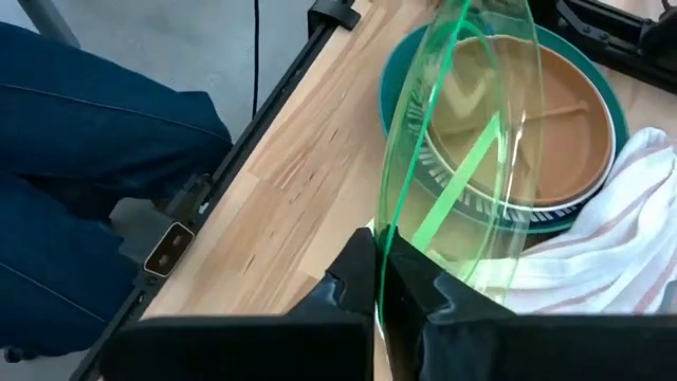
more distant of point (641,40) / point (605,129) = point (641,40)
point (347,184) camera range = 34.2 centimeters
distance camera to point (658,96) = 40.7 centimeters
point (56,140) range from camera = 48.7 centimeters
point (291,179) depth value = 34.1 centimeters
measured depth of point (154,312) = 29.0 centimeters
